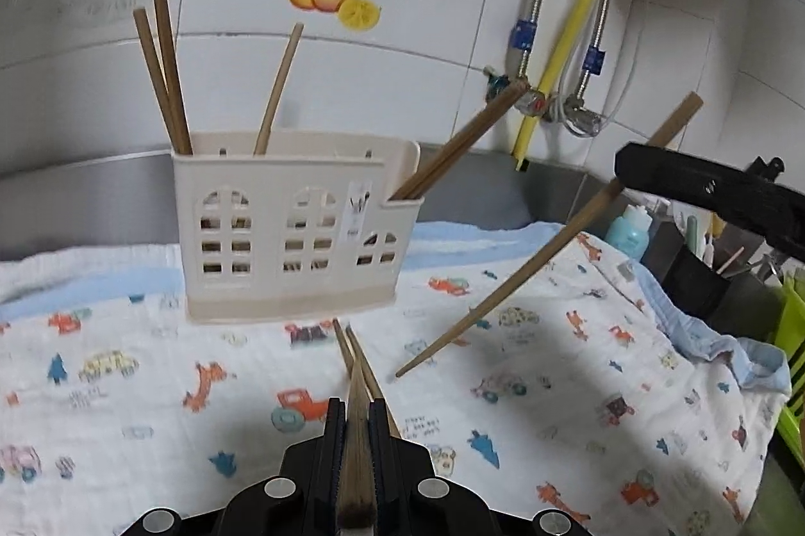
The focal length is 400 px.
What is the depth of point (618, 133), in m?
0.519
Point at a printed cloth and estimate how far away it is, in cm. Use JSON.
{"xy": [34, 409], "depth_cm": 20.7}
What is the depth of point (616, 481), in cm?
24.4
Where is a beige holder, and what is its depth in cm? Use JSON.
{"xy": [290, 230], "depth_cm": 28.0}
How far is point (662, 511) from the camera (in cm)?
22.1
